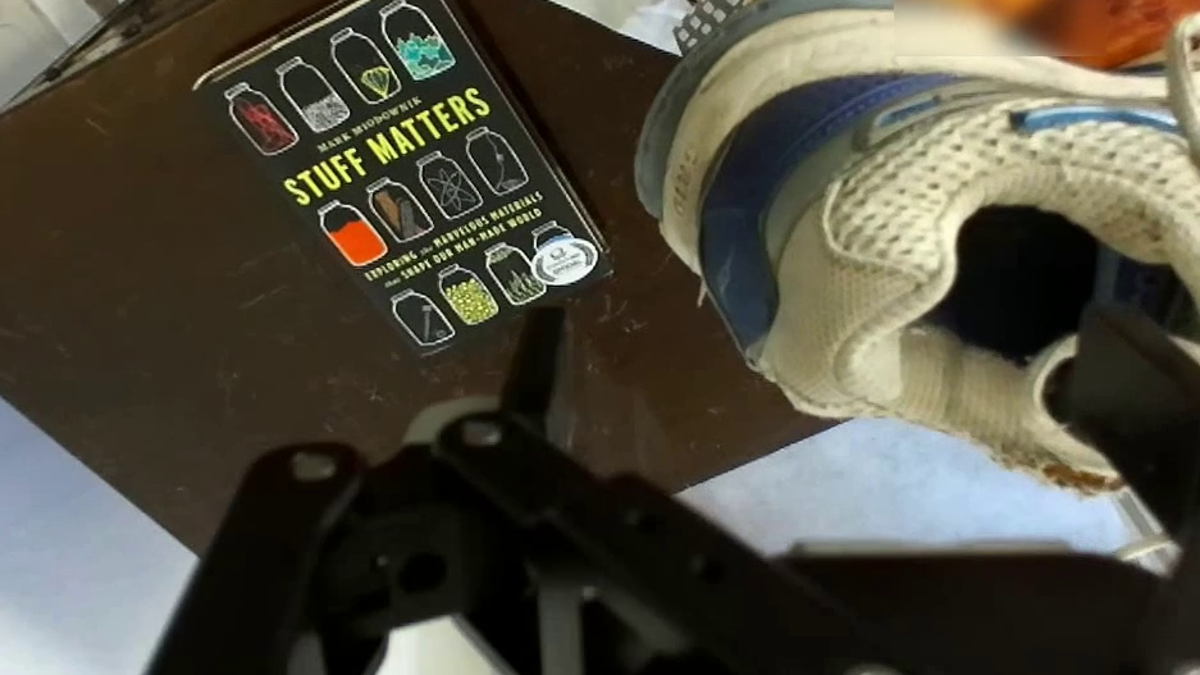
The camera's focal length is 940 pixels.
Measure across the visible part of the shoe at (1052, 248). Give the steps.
Real size ≈ 9.5 cm
Edge pixels: (1033, 471), (1069, 64)
Apparent size = √((1069 − 1033)² + (471 − 64)²) = 409 px
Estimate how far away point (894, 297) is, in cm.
17.6
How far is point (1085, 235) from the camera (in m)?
0.223
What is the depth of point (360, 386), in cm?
66.1
